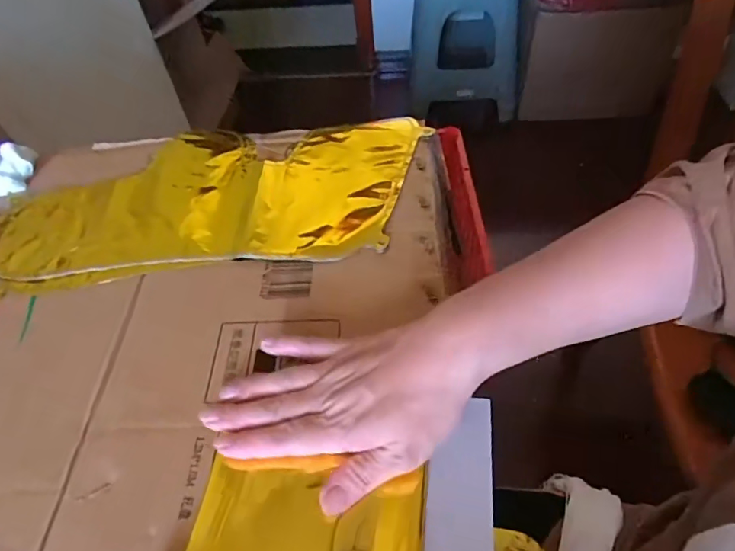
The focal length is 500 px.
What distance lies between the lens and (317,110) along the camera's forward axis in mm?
2061

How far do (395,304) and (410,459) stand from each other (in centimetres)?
13.3

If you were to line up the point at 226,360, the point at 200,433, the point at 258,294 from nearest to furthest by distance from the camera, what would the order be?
1. the point at 200,433
2. the point at 226,360
3. the point at 258,294

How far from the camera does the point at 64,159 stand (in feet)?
1.74

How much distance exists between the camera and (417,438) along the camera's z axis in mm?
280

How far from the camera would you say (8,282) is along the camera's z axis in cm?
42.9

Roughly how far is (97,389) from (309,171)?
25.3cm

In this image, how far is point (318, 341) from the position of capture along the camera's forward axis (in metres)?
0.34

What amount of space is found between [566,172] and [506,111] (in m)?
0.31

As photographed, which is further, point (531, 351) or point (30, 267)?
point (30, 267)

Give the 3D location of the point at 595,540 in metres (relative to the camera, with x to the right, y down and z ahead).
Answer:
(0.182, 0.211, 0.403)

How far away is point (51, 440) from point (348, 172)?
31.7 cm

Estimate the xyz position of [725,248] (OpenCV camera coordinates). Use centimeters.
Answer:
(20.4, -1.6, 28.3)

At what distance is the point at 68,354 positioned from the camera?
37.4 cm

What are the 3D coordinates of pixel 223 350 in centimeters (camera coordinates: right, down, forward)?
(-10.5, 5.4, 36.9)

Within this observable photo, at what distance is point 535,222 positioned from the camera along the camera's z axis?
5.968ft

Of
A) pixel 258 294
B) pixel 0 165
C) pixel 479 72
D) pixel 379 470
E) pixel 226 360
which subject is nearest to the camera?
pixel 379 470

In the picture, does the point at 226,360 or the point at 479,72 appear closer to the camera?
the point at 226,360

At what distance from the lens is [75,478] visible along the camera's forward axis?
317mm

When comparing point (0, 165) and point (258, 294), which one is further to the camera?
point (0, 165)

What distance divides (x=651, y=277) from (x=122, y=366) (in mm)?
359

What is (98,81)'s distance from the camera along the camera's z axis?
1.09 meters

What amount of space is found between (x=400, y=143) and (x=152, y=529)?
1.257 ft
